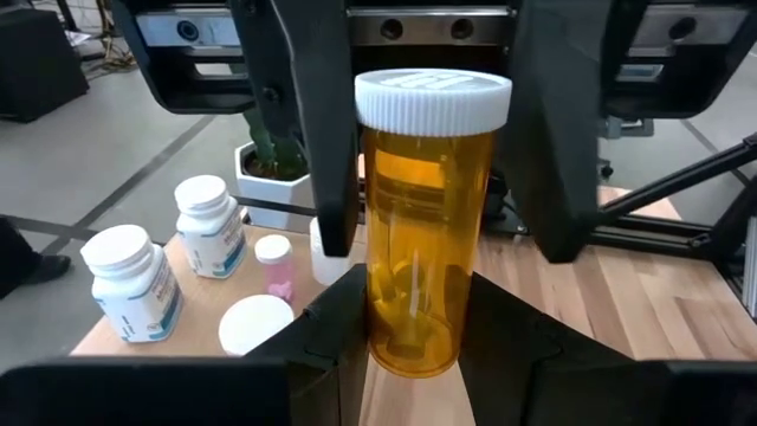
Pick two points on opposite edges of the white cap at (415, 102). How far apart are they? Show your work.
Physical span ≈ 2.7 cm
Edge pixels: (356, 102), (509, 102)
Span in pixels = 509 − 356 = 153 px
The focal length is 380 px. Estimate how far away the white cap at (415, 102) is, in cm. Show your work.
Distance = focal length × physical span / span in pixels = 380 × 2.7 / 153 = 6.7 cm
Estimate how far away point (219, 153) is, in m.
2.42
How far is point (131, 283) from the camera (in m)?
0.26
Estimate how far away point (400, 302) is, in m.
0.08
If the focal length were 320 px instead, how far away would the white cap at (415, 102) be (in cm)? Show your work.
Distance = focal length × physical span / span in pixels = 320 × 2.7 / 153 = 5.6 cm
